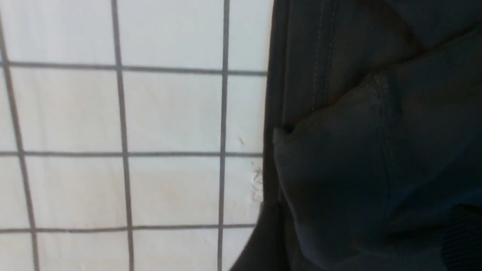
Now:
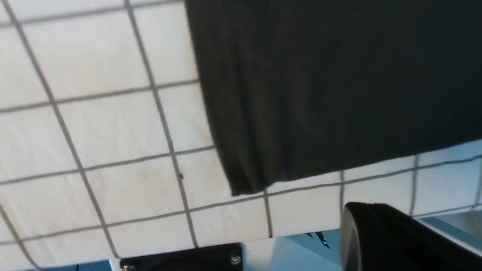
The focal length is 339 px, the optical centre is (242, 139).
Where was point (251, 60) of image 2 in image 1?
out of view
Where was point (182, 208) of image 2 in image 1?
out of view
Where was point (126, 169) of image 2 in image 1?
out of view
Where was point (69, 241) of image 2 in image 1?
out of view
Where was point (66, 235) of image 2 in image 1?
out of view
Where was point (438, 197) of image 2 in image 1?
out of view
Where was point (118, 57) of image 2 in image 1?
out of view
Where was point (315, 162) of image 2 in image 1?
out of view
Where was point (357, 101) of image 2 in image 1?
out of view
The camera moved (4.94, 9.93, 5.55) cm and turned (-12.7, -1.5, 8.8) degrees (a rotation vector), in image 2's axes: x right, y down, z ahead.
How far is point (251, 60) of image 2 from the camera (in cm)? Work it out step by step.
In image 1: out of view, so can't triangulate
Depth ≈ 17.1 cm
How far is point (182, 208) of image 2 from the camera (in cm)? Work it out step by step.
In image 1: out of view, so can't triangulate
Depth ≈ 20.8 cm
